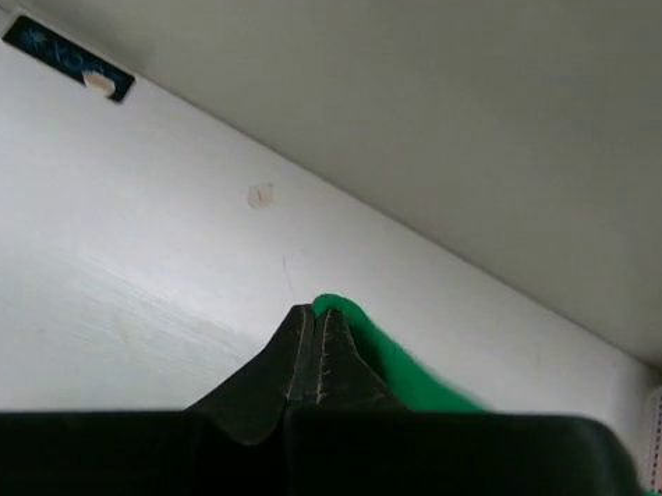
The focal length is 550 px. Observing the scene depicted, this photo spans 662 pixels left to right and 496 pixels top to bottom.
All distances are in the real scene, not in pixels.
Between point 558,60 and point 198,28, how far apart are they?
281 millimetres

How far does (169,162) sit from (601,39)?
1.203ft

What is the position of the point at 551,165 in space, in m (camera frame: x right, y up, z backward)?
(0.183, 0.069, -0.451)

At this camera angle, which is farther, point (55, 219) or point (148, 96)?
point (148, 96)

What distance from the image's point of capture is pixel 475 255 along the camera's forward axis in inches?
24.29

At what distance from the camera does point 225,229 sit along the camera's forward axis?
52.0 centimetres

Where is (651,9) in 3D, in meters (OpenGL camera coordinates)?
(0.180, 0.134, -0.304)

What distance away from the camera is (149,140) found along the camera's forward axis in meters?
0.510

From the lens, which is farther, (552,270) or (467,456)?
(552,270)

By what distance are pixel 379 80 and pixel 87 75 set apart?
0.268m

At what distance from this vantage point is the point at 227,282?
50.9 centimetres

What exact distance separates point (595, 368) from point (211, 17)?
595 millimetres

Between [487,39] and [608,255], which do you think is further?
[608,255]

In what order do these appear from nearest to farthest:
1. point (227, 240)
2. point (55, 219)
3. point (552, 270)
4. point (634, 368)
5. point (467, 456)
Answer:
point (467, 456) → point (55, 219) → point (227, 240) → point (552, 270) → point (634, 368)

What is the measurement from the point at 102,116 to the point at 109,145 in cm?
2.8

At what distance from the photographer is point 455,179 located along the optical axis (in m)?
0.510

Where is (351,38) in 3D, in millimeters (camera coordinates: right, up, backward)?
(16, 157, -412)

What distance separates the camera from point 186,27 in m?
0.455

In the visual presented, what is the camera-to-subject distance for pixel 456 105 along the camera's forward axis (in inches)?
17.04

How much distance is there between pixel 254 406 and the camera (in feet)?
0.265

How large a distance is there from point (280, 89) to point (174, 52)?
9.9 centimetres

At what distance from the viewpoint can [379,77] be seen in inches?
17.13

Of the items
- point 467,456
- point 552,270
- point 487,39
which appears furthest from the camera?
point 552,270
